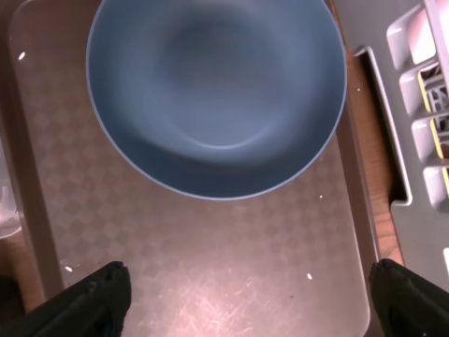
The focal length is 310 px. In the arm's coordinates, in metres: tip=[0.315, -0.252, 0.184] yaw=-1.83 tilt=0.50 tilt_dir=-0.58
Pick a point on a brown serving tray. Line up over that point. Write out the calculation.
Brown serving tray: at (249, 270)
Going straight down, the gripper lands at: (211, 209)
Offset right in the picture ~ 0.036 m
Offset up in the picture ~ -0.058 m
Picture right, in the arm's axes = (cos(yaw), sin(yaw)) = (cos(-1.83), sin(-1.83)) = (-0.256, -0.967)
Picture up, in the arm's axes = (-sin(yaw), cos(yaw)) = (0.967, -0.256)
Move = offset right * picture right + offset up * picture up = 0.036 * (-0.256, -0.967) + (-0.058) * (0.967, -0.256) = (-0.065, -0.020) m
Target = tip + move = (0.315, -0.252) + (-0.065, -0.020) = (0.250, -0.272) m
Length of the move = sqrt((-0.065)**2 + (-0.020)**2) = 0.068 m
Lined up already (within 0.02 m)? 0.068 >= 0.02, so no
